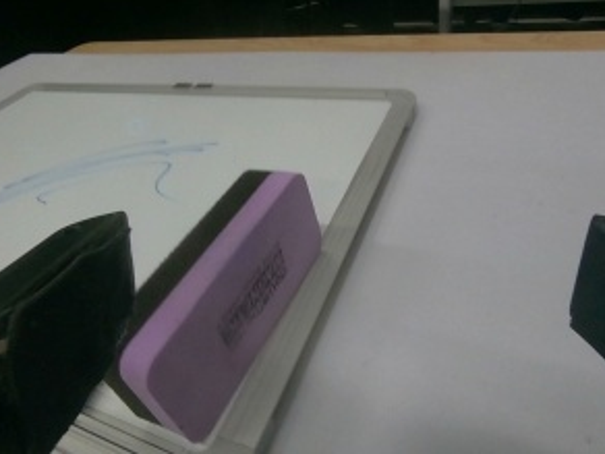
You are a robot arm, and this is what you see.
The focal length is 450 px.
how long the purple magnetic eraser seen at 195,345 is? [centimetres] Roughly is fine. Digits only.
11

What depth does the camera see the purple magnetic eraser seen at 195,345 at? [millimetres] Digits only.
156

